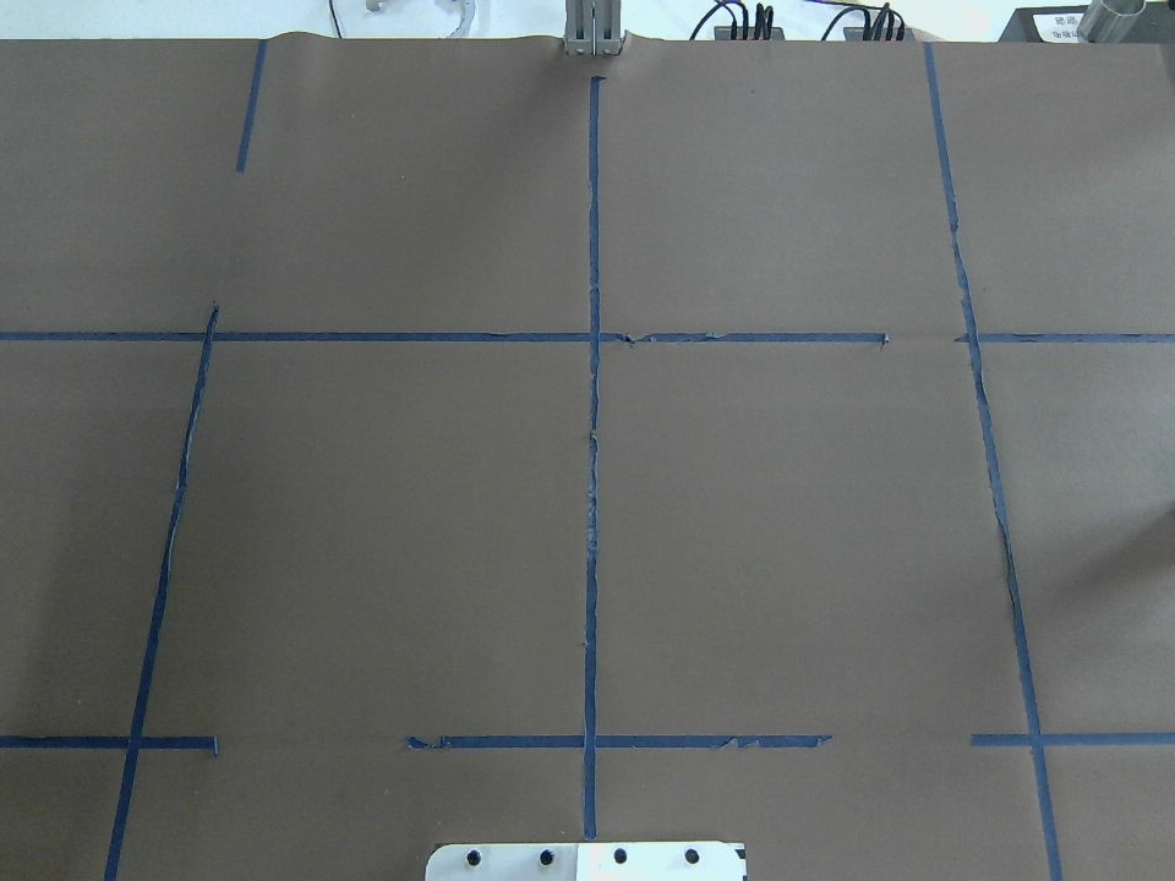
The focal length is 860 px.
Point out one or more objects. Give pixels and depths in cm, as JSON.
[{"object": "metal cup", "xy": [1105, 21], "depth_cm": 107.4}, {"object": "grey aluminium frame post", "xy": [591, 27], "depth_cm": 99.4}]
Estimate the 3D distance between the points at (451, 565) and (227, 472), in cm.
24.2
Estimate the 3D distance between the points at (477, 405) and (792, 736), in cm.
43.4
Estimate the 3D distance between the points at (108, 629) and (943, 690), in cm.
76.3
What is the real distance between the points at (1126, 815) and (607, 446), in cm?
56.2
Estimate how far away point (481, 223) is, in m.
0.946
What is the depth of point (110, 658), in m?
0.773
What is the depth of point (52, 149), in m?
0.974
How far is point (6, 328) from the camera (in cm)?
89.3
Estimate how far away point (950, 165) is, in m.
0.976
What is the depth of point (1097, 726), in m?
0.765
